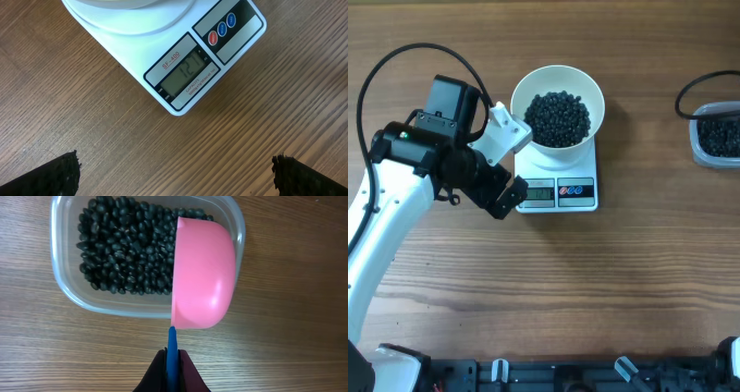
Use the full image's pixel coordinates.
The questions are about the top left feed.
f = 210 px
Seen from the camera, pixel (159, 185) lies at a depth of 0.251 m.
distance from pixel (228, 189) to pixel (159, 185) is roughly 0.086 m
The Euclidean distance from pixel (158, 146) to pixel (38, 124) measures 0.133 m.
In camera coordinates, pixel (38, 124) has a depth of 0.233 m.
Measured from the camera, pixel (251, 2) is 0.227 m away.
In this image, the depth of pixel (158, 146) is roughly 0.248 m.
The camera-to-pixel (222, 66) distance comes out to 0.232 m.
